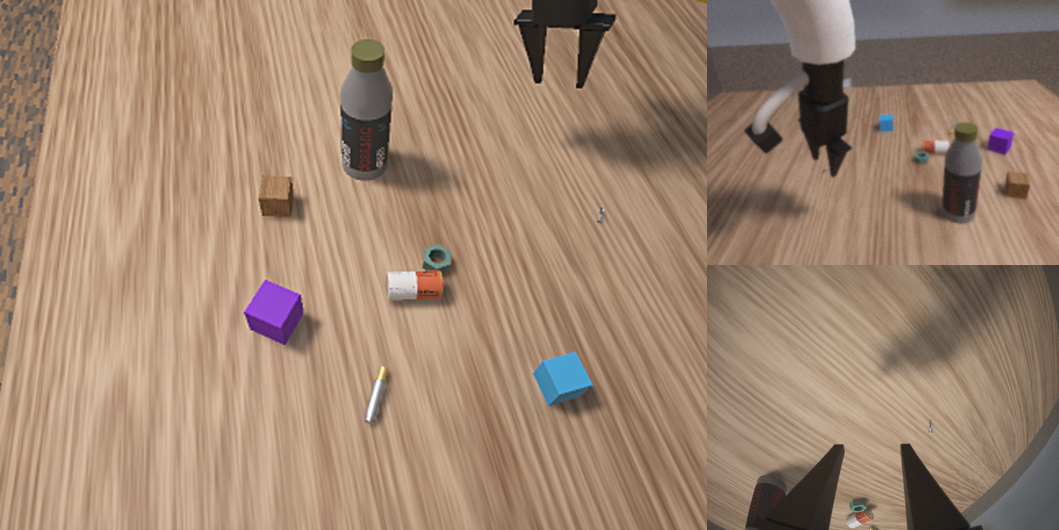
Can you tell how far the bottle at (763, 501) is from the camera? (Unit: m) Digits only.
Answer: 0.148
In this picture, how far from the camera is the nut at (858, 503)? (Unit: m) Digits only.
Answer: 0.245
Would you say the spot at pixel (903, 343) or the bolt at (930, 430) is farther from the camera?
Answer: bolt at (930, 430)
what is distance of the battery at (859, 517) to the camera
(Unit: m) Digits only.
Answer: 0.252
